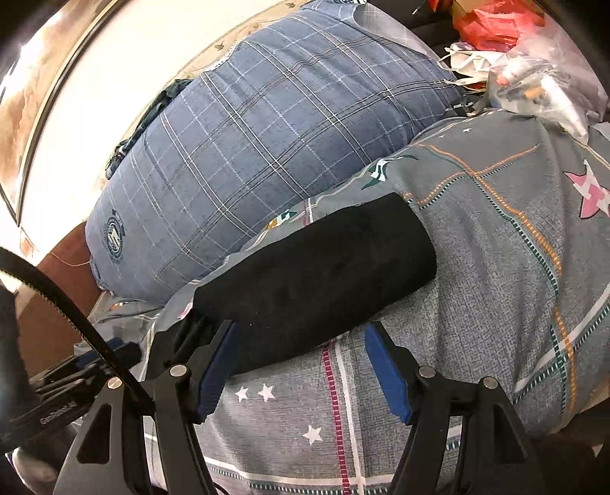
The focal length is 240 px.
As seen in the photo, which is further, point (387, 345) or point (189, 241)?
point (189, 241)

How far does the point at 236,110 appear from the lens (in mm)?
424

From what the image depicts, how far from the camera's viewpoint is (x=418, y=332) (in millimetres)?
142

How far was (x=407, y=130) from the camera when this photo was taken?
0.40 meters

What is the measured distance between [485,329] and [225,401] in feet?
0.77

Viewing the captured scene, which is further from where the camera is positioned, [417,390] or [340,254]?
[340,254]

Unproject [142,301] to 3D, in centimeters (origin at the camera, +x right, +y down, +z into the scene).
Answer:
(-51.3, 12.9, 62.4)

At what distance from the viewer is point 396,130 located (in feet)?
1.31

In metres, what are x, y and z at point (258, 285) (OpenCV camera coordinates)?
(-0.046, 0.026, 0.249)

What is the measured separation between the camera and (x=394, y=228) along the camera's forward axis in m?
0.18

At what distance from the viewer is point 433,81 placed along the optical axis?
1.092 ft

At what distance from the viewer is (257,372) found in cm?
20.1

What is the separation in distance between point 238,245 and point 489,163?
0.51m

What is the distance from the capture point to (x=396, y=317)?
161mm

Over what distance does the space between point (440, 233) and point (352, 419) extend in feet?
0.54

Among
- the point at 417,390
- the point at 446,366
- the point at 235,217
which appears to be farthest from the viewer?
the point at 235,217

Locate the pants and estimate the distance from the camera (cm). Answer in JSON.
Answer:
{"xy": [316, 273], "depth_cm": 21.0}

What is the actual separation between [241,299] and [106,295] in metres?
0.81
